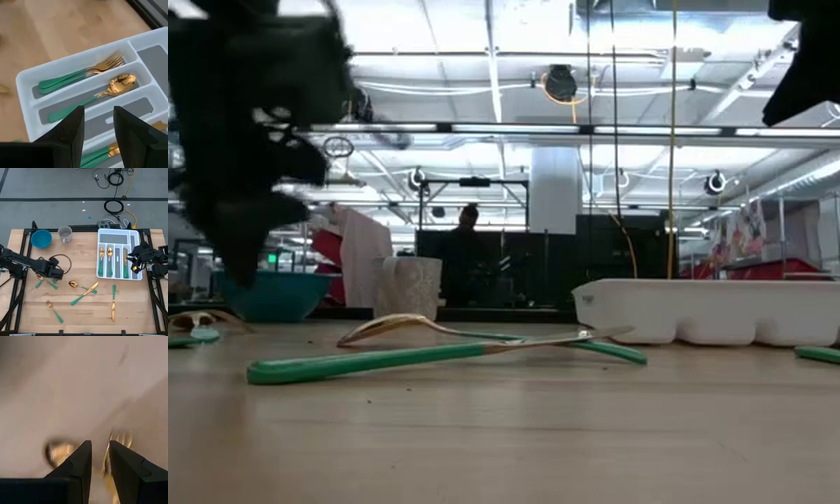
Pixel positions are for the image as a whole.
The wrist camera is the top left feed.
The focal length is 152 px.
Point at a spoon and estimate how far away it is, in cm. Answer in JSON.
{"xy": [117, 84], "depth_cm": 32.6}
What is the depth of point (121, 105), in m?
0.318
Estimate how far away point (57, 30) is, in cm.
42.3
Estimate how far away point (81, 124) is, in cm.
7.7
